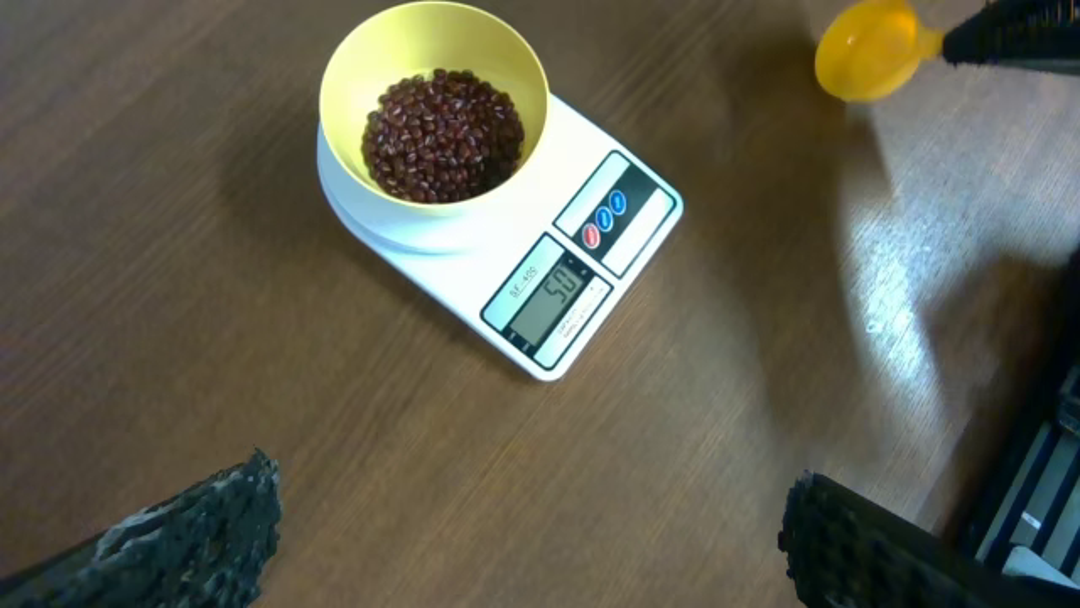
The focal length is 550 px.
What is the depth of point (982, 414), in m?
0.362
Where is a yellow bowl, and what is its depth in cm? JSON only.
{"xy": [422, 36], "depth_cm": 31.4}
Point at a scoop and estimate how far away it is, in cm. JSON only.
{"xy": [874, 44], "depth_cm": 35.2}
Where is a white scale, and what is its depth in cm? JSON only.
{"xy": [530, 264], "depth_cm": 33.6}
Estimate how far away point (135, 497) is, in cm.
31.1
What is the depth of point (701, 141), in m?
0.389
